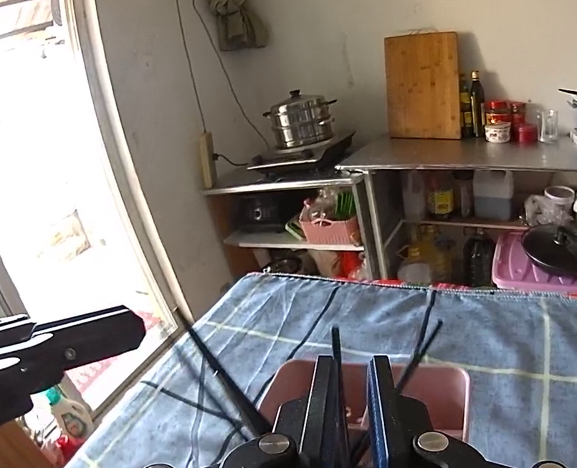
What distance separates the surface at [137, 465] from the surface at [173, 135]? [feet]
distance from the surface at [137, 465] to the surface at [173, 135] is roughly 4.4 ft
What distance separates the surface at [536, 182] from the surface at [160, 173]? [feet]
distance from the surface at [536, 182] to the surface at [160, 173] is roughly 4.9 ft
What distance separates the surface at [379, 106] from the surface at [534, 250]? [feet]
distance from the surface at [379, 106] to the surface at [534, 250] is roughly 2.9 ft
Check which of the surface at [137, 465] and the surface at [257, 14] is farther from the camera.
Out of the surface at [137, 465] and the surface at [257, 14], the one further from the camera is the surface at [257, 14].
